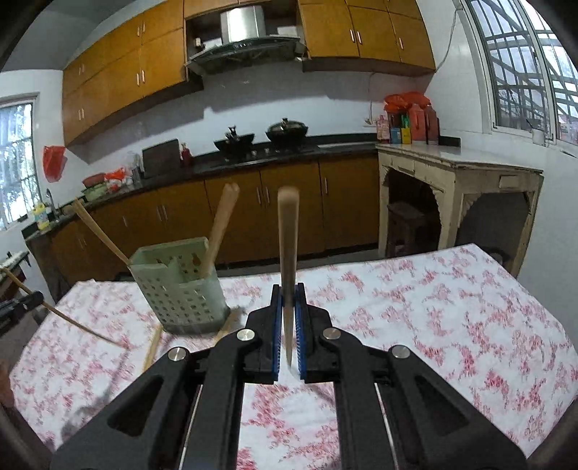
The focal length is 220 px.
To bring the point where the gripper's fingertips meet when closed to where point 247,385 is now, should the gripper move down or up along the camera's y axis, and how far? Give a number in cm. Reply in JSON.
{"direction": "down", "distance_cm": 15.9}

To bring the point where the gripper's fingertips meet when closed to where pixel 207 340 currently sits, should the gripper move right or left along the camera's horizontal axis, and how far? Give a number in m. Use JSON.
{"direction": "left", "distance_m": 0.132}

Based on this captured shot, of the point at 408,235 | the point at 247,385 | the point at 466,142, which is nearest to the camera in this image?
the point at 247,385

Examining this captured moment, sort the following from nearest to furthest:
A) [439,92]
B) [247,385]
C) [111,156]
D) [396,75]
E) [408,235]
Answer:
1. [247,385]
2. [408,235]
3. [439,92]
4. [396,75]
5. [111,156]

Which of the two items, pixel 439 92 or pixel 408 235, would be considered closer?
pixel 408 235

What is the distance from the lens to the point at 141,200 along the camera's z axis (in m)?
1.39

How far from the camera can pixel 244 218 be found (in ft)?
4.89

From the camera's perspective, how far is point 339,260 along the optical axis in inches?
62.69

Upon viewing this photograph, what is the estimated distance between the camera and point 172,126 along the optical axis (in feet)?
5.52

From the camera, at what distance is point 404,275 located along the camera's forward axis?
1.327ft

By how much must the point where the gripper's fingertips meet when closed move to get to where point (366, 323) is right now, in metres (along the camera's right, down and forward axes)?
(0.121, 0.101, 0.187)

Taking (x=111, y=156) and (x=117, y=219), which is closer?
(x=117, y=219)

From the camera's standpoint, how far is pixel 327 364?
0.208 ft

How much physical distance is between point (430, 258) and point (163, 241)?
1.70 meters

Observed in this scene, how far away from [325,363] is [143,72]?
2.08m

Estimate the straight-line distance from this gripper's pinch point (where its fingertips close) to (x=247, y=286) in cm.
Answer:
32.8

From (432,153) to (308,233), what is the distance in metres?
0.99

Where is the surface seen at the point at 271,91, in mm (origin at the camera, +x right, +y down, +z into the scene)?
(-149, -1222, 1614)

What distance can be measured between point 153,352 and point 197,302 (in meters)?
0.13

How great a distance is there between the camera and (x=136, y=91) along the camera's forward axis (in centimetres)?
119.8

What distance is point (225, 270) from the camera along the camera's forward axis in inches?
64.76

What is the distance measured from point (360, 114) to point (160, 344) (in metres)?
2.07

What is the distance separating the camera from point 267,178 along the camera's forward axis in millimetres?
1379

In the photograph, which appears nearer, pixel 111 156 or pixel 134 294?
pixel 134 294

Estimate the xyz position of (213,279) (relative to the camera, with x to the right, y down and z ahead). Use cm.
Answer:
(-11.4, 6.8, 32.0)

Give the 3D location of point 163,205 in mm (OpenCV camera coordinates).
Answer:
(-902, -209, 1414)

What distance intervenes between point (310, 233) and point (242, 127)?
108.1 cm
